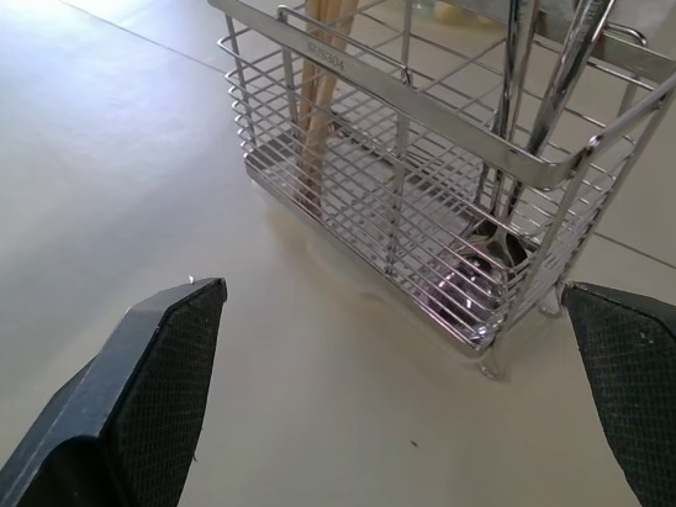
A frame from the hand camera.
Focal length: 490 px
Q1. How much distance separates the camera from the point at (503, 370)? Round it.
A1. 10in.

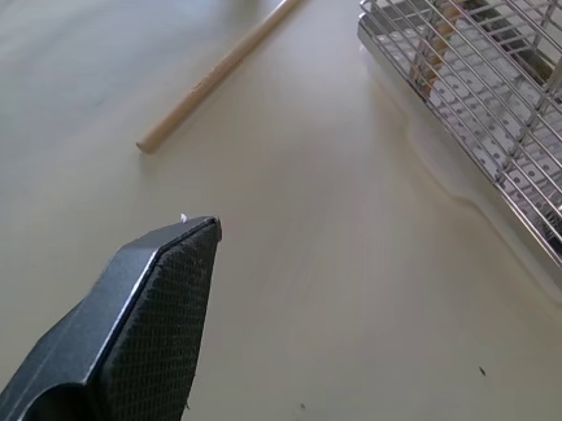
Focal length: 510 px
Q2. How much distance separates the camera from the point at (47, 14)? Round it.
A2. 14in.

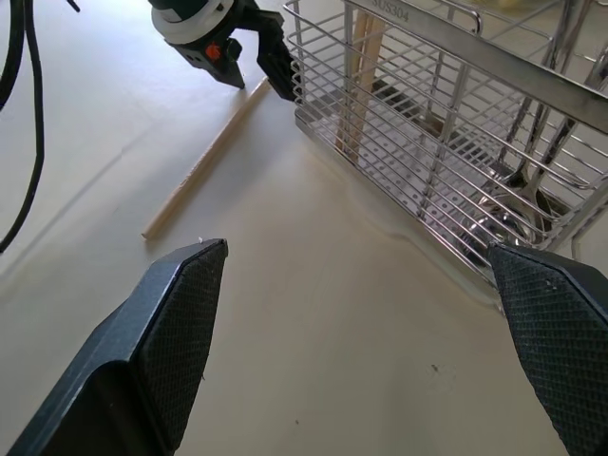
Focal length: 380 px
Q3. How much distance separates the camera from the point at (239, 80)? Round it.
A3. 14in.

